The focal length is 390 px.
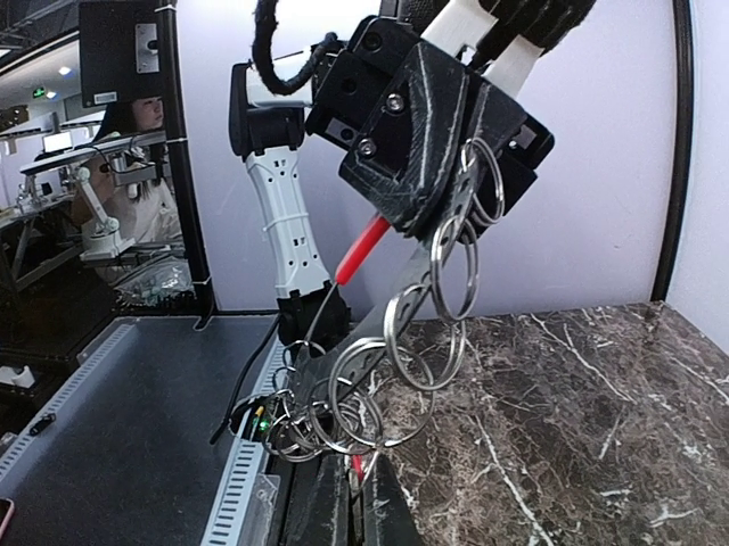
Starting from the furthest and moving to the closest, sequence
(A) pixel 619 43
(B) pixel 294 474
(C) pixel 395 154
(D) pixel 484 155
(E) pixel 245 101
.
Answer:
1. (A) pixel 619 43
2. (E) pixel 245 101
3. (B) pixel 294 474
4. (C) pixel 395 154
5. (D) pixel 484 155

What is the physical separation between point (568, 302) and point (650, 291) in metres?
0.241

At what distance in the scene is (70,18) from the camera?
286.4 centimetres

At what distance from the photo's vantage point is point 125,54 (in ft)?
2.045

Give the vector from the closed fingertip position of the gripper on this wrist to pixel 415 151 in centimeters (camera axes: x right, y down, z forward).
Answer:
(1.7, -8.6, 1.0)

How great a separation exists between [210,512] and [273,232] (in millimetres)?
340

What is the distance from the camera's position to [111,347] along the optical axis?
654 millimetres

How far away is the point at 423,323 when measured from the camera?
696mm

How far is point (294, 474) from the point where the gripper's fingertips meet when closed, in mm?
363

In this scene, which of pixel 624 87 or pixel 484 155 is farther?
pixel 624 87

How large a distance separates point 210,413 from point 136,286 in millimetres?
535

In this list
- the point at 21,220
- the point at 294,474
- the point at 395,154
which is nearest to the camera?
the point at 395,154

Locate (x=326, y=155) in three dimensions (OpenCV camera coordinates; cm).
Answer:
(-4.7, -20.5, 65.2)

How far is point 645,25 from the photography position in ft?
1.692

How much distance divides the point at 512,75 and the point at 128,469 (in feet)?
1.772

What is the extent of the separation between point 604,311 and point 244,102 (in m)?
0.740

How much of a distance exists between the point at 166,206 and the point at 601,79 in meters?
1.438

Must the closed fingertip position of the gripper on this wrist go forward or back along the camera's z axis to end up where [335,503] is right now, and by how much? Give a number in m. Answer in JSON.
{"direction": "back", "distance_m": 0.025}

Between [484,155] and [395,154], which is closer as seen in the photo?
[484,155]

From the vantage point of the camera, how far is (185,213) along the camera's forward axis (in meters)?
0.679

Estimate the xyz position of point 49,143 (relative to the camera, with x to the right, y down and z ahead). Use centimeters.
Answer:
(-291.9, -125.1, 282.1)

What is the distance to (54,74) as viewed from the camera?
10.414ft

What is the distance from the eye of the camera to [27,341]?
189.8 cm

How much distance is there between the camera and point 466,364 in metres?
0.576

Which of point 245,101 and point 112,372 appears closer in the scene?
point 245,101

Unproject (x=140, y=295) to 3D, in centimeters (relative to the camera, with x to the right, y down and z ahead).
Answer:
(-49.9, 4.9, 82.3)

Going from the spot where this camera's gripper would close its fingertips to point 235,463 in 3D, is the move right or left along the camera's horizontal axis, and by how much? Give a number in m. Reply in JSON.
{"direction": "left", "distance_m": 0.142}
